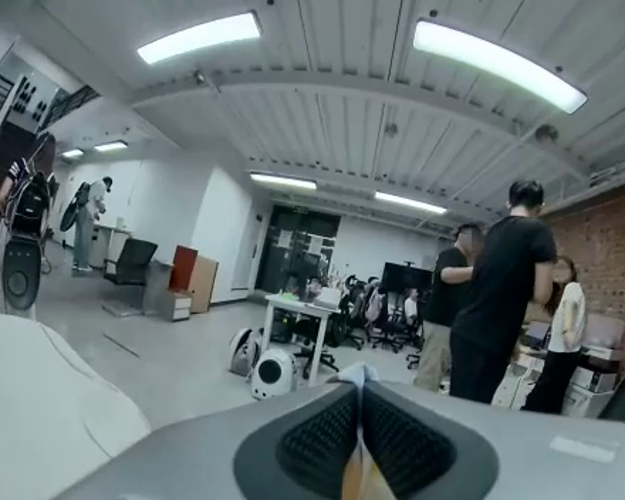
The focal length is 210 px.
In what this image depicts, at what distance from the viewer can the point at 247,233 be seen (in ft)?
16.104

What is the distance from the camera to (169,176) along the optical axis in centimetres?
352.3

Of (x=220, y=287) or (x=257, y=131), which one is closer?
(x=257, y=131)

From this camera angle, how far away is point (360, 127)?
95.67 inches

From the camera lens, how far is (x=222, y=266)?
4154 millimetres

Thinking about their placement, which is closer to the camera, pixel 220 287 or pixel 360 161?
pixel 360 161

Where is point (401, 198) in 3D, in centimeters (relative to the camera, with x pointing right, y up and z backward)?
(134.5, 83.6, -311.6)

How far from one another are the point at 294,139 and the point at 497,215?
375.5cm

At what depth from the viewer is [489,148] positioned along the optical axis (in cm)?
184.3

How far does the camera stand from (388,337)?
12.090 feet

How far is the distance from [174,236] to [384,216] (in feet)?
13.361

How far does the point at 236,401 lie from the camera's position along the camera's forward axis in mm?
1355

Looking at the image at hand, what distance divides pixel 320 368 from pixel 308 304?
0.939m

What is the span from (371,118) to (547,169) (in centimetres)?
224.5

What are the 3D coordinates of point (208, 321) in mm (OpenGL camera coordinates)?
(-1600, -1035, -3067)

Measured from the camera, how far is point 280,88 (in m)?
1.900

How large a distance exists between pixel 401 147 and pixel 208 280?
353.2 cm

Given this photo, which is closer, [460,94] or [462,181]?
[460,94]

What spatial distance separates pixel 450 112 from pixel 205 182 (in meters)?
3.429

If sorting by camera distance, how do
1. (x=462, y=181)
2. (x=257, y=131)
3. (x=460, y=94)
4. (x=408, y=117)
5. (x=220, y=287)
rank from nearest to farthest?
1. (x=460, y=94)
2. (x=408, y=117)
3. (x=462, y=181)
4. (x=257, y=131)
5. (x=220, y=287)

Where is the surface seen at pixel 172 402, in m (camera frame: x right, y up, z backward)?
(-0.986, -0.966, -1.144)

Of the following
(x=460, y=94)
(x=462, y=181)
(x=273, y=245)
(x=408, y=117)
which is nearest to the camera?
(x=460, y=94)

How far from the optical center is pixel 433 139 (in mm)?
2151
